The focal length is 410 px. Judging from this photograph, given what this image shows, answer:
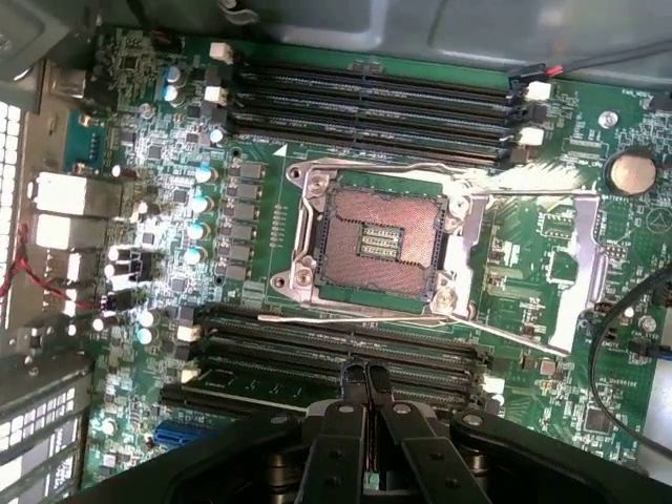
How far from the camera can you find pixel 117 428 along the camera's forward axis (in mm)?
223

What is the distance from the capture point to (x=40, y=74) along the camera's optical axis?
0.604ft

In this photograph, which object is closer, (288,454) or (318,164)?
(288,454)

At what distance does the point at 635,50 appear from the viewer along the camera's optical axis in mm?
166

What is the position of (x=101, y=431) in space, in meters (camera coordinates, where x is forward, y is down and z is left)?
(0.224, 0.096, 0.128)

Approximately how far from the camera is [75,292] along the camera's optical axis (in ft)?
0.672

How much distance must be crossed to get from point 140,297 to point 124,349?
0.098 feet

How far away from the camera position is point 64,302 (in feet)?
0.676

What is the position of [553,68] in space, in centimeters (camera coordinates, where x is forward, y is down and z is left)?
(18.5, -8.5, -9.9)

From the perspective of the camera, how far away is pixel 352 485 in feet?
0.237

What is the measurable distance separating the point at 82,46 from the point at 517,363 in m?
0.271

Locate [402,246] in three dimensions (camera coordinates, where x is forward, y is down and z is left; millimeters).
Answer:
(205, -5, -33)

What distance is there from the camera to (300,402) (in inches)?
7.49

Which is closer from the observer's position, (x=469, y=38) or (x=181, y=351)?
(x=469, y=38)

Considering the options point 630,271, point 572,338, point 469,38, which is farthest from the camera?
point 630,271

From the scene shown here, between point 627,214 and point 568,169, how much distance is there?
0.117 feet

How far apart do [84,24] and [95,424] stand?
0.199m

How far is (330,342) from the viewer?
211 mm

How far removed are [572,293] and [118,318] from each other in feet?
0.707

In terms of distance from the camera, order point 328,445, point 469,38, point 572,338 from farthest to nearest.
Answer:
point 469,38 > point 572,338 > point 328,445

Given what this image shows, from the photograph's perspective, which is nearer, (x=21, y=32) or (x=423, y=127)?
(x=21, y=32)

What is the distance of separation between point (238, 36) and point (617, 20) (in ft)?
0.536

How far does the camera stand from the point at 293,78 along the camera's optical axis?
205 mm
